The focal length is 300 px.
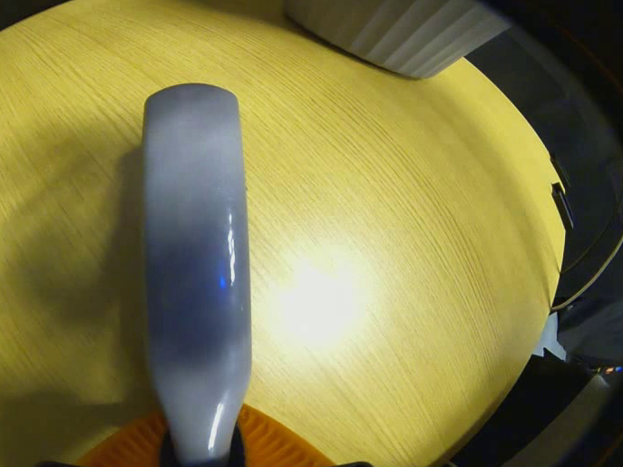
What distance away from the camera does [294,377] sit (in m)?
0.145

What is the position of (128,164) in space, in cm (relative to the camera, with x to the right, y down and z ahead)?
(-9.2, -4.5, 12.7)

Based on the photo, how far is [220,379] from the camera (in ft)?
0.252

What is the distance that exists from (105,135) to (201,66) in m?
0.084

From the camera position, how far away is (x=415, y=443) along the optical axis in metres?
0.181

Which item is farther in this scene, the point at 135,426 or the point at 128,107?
the point at 128,107

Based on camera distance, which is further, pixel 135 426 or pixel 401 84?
pixel 401 84

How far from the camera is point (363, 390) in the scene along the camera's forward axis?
0.162 meters

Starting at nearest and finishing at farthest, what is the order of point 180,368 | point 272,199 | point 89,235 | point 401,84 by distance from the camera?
point 180,368, point 89,235, point 272,199, point 401,84

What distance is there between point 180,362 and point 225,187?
65 mm

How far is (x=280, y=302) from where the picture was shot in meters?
0.148

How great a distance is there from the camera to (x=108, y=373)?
105 mm

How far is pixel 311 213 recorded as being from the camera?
0.164 metres

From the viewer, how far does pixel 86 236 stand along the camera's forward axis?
0.112 metres

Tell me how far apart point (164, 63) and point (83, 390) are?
237 mm

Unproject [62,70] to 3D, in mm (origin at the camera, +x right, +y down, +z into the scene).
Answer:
(-147, -142, 114)

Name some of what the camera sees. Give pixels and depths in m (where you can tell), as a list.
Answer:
- white ribbed garbage bin [387,17]
- small grey-white broom [195,248]: 0.081 m

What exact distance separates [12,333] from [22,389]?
4.2cm
